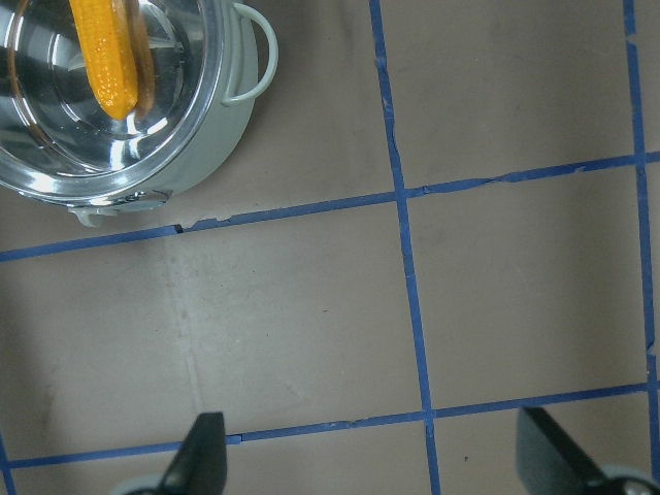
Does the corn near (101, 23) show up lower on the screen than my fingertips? No
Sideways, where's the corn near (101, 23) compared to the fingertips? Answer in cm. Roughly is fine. 20 centimeters to the left
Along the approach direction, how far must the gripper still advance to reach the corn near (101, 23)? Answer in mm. Roughly 246 millimeters
